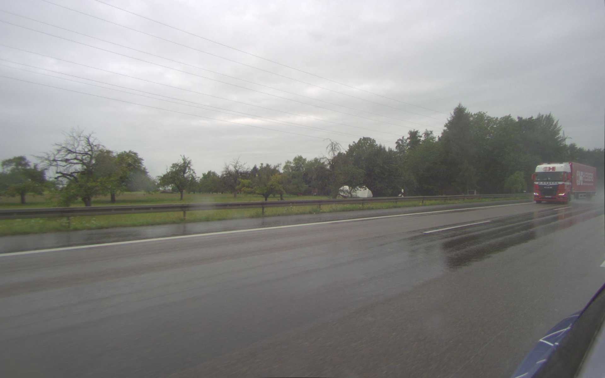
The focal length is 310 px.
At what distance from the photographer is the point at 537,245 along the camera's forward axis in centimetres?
786

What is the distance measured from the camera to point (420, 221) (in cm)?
1319

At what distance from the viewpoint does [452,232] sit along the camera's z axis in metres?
9.79

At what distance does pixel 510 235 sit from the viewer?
31.3 ft

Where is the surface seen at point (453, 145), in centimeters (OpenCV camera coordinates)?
(2605, -647, 5241)

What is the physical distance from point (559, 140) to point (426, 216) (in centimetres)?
7028

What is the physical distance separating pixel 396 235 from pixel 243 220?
21.9ft

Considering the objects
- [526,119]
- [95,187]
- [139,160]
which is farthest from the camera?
[526,119]

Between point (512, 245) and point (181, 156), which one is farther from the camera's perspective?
point (181, 156)

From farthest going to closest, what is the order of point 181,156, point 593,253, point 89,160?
point 181,156 > point 89,160 > point 593,253

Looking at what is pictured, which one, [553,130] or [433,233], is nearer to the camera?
[433,233]

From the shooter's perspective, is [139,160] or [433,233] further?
[139,160]

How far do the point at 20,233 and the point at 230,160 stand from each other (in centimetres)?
5034

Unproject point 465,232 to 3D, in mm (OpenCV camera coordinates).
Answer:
(5324, 1444, 9974)

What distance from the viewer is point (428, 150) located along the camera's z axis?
55960mm

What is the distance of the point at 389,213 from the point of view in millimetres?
16498

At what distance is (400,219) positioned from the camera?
1390 cm

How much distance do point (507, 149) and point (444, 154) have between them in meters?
14.3

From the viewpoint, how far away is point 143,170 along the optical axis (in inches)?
1844

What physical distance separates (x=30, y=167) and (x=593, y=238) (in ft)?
170

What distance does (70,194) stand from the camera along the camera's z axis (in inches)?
950

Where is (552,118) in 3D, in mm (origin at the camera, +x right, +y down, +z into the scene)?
(61403, -15627, 75547)

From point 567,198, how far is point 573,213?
9.99ft
